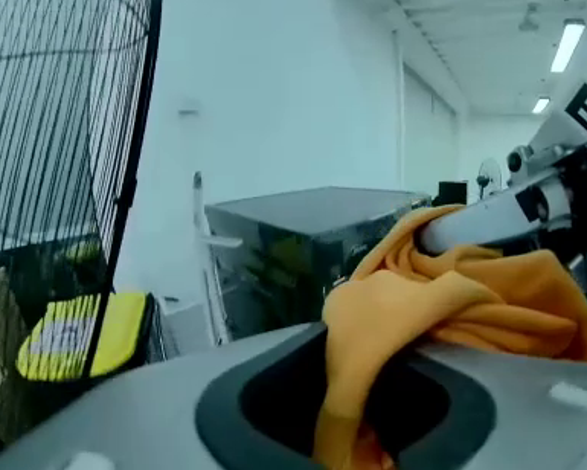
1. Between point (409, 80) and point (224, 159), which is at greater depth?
point (409, 80)
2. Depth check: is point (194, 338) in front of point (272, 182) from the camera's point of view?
yep
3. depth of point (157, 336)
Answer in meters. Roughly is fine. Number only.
0.80
